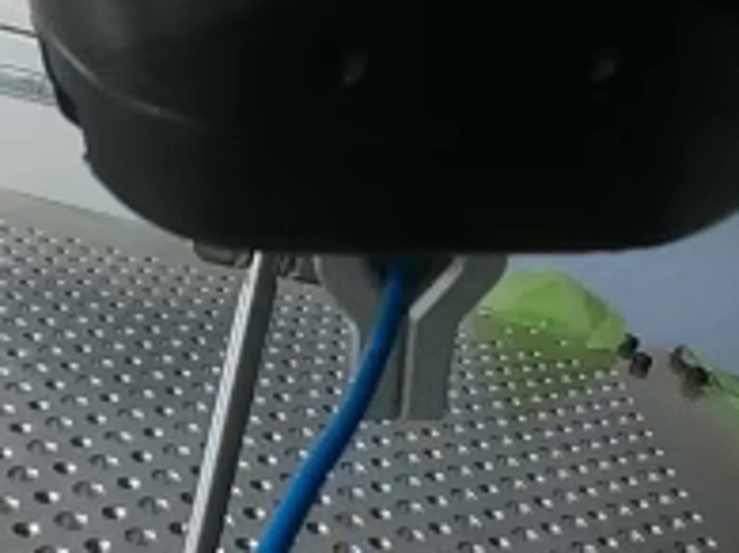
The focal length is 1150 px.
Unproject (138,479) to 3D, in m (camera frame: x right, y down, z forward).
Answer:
(-0.072, 0.063, 0.350)

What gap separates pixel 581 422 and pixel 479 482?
10.5 cm

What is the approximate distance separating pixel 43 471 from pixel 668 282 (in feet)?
1.881

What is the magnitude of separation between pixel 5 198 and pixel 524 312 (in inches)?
11.31

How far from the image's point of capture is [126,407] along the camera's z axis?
0.400 meters

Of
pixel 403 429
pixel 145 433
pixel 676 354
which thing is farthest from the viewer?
pixel 676 354

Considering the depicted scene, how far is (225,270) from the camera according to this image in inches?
23.17

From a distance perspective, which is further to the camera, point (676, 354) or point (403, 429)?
point (676, 354)

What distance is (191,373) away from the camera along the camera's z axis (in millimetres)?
446

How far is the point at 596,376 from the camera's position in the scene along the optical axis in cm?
57.5

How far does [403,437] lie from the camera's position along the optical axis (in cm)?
44.1

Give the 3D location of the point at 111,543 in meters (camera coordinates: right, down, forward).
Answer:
(-0.071, 0.074, 0.311)

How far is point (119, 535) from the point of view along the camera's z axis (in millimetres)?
316

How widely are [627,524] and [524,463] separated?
0.156 feet

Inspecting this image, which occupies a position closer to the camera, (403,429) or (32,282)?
(403,429)

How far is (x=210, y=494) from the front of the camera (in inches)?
9.62

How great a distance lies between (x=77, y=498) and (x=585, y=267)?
21.40 inches

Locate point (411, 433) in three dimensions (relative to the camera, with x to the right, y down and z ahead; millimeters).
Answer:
(16, 61, 442)

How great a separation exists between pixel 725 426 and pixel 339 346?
0.619 feet

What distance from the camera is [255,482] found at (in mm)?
371

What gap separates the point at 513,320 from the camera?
0.631m

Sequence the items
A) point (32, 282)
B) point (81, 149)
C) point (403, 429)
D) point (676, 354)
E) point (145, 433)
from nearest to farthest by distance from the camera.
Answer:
point (145, 433), point (403, 429), point (32, 282), point (676, 354), point (81, 149)

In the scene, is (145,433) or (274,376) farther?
(274,376)
